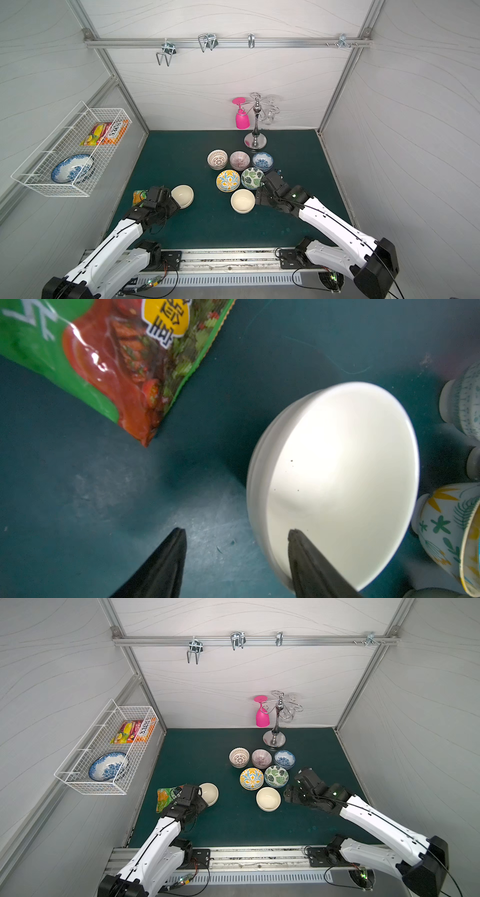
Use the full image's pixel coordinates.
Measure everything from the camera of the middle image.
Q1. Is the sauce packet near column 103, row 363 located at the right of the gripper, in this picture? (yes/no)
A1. No

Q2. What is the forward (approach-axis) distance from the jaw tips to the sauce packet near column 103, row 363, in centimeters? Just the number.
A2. 2

